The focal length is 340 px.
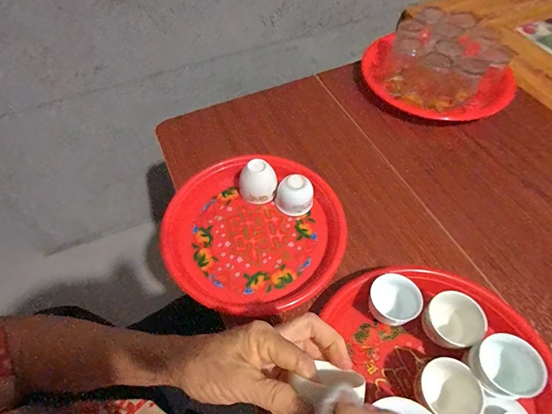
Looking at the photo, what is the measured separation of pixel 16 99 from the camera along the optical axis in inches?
26.17

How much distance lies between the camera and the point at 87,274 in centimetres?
107.3

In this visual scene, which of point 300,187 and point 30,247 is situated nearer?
point 300,187

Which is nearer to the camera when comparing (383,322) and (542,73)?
(383,322)

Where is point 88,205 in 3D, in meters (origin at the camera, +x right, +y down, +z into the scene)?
(-0.553, -0.004, 0.970)

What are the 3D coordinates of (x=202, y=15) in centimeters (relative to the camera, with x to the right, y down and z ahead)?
(-15.1, -38.9, 69.6)

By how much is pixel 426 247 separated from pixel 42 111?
79.1cm

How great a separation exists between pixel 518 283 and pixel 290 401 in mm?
352

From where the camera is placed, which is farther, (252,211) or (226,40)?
(226,40)

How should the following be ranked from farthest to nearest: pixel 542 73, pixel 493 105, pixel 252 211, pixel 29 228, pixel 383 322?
pixel 29 228 > pixel 542 73 > pixel 493 105 > pixel 252 211 > pixel 383 322

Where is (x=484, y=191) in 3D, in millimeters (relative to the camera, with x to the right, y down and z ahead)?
(310, -23, 520)

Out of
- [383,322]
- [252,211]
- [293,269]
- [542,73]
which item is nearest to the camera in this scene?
[383,322]

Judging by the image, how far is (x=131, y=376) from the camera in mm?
267

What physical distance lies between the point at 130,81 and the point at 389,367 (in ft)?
2.386

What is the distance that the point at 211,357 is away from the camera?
0.240 m

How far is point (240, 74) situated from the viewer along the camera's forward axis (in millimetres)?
825

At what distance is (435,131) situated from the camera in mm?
581

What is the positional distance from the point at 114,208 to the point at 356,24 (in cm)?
83.4

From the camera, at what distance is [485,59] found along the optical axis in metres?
0.539

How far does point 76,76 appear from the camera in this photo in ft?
2.211

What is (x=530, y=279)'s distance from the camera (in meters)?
0.432

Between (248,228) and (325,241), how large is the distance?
10.8cm

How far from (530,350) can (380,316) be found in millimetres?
135
